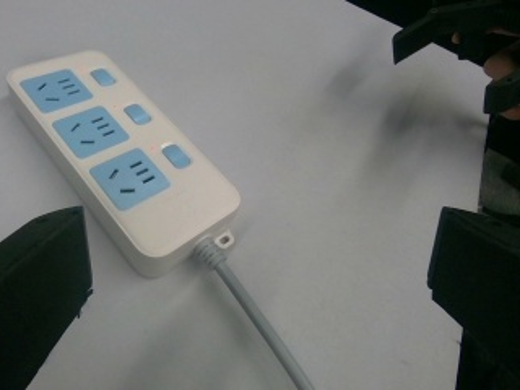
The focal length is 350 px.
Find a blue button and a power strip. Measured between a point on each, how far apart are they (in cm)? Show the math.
Blue button: pixel (174, 153), depth ≈ 22.0 cm
Power strip: pixel (161, 200), depth ≈ 19.8 cm
Gap in the image plane ≈ 2.9 cm
Depth gap = 22.0 - 19.8 = 2.2 cm
Straight-line distance = √(gap in the image plane² + depth gap²) = √(2.9² + 2.2²) = 3.6 cm
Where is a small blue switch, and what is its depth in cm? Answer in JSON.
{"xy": [103, 77], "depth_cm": 24.4}
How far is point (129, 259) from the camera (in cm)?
19.6
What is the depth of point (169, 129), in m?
0.232
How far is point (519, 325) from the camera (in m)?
0.064
